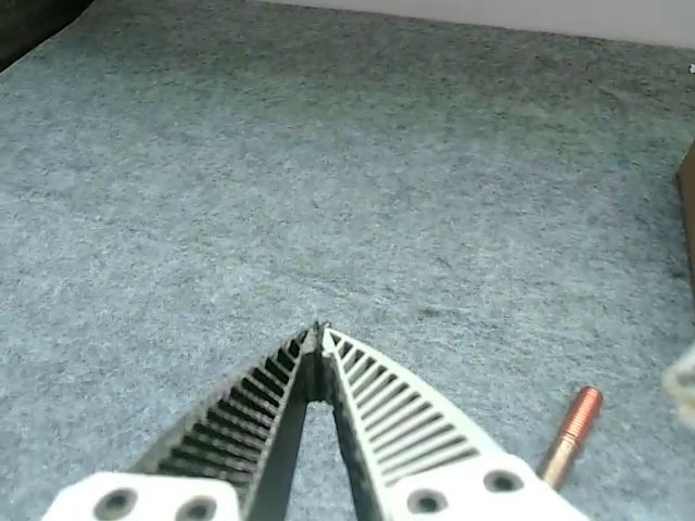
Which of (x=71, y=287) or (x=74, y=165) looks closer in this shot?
(x=71, y=287)

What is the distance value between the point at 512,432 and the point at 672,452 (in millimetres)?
62

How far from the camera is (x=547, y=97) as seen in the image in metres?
0.349

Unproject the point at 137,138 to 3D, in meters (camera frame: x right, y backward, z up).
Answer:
(-0.150, -0.351, 0.088)

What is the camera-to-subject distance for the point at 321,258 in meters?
0.270

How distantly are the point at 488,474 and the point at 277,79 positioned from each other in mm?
366

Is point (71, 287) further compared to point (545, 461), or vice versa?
point (71, 287)

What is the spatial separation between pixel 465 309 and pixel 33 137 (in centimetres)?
33.3

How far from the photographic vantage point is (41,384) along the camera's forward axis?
0.763 feet

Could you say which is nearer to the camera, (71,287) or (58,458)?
(58,458)

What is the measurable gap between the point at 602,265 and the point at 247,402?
21.8 cm

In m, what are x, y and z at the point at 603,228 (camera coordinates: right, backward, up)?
(0.141, -0.270, 0.018)

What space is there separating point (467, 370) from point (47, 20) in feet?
1.647

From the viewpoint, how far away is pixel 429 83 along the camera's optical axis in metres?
0.370

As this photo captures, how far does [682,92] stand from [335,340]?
13.74 inches

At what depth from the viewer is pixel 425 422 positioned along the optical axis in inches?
3.67

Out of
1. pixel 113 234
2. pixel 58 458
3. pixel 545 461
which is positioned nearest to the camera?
pixel 545 461

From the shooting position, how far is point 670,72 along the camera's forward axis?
0.358 metres

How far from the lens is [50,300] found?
264 millimetres

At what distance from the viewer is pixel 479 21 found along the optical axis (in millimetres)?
418

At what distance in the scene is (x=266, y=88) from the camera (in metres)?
0.381

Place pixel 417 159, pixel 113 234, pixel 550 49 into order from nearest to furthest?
pixel 113 234, pixel 417 159, pixel 550 49

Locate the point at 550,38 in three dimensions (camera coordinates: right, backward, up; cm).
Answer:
(16.4, -39.7, 18.0)
